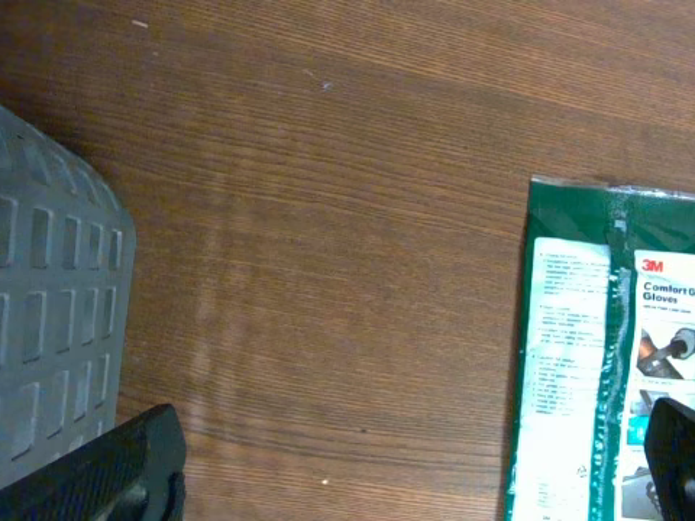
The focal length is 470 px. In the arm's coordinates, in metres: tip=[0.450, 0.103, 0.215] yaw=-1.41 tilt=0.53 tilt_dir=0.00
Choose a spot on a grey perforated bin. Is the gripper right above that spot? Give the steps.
Grey perforated bin: at (26, 288)
Going straight down, the gripper lands at: (385, 334)
Error right in the image ≈ -0.151 m
Error up in the image ≈ 0.027 m
Image right, in the arm's axes = (cos(yaw), sin(yaw)) = (cos(-1.41), sin(-1.41)) = (0.160, -0.987)
Image up, in the arm's axes = (-sin(yaw), cos(yaw)) = (0.987, 0.160)
Move = error right × image right + error up × image up = -0.151 × (0.160, -0.987) + 0.027 × (0.987, 0.160) = (0.002, 0.153) m
Goal = tip + move = (0.450, 0.103) + (0.002, 0.153) = (0.452, 0.256) m
Distance to move = √(0.002² + 0.153²) = 0.153 m
Lined up (within 0.02 m)? 0.153 ≥ 0.02, so no
